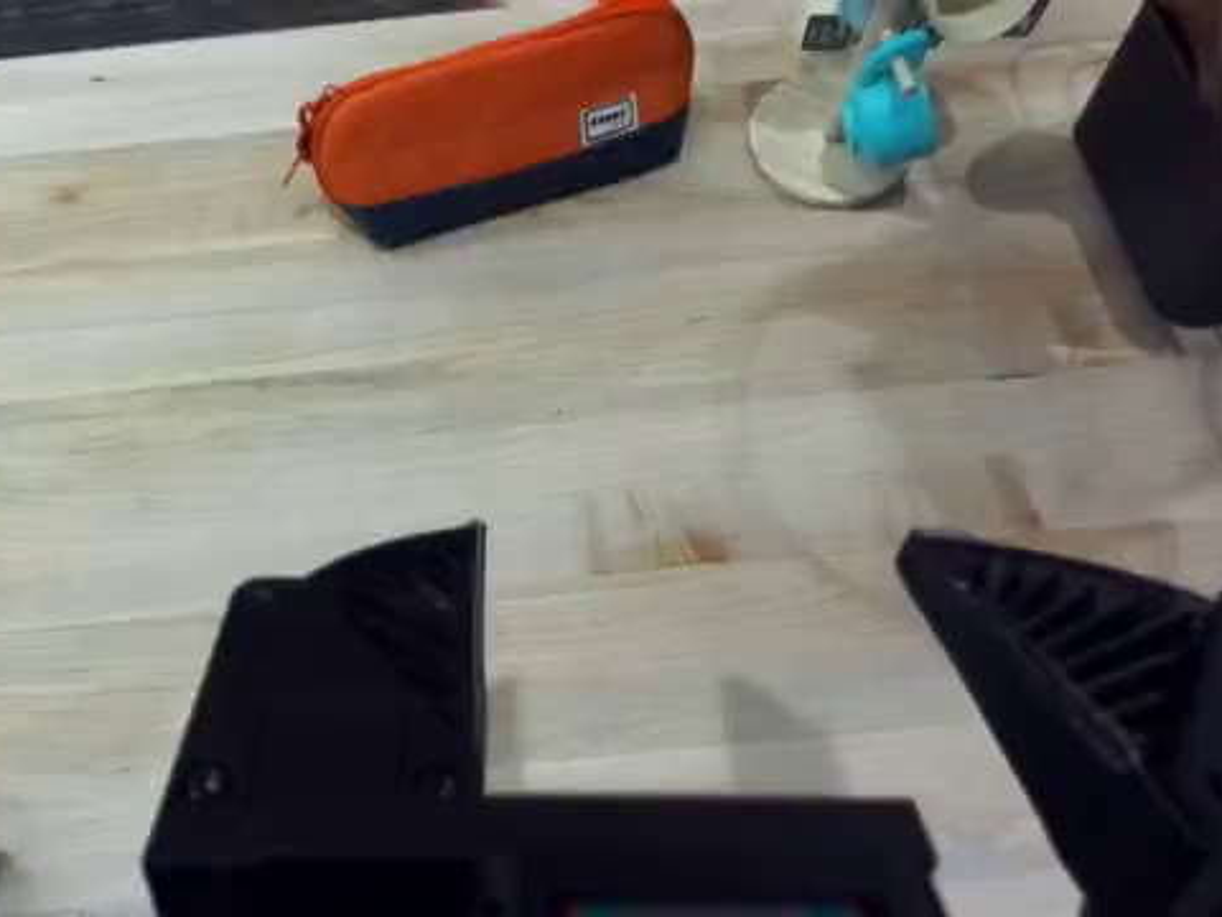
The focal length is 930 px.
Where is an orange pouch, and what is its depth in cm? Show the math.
Location: (528, 118)
Opposite edges: (320, 182), (692, 64)
Apparent span = sqrt((692 - 320)^2 + (182 - 64)^2) = 390 px
Real span: about 22.8 cm
Depth = focal length * real span / apparent span = 930 * 22.8 / 390 = 54.4 cm
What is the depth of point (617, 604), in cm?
48.6
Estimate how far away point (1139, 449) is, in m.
0.50
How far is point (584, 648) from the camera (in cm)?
47.8
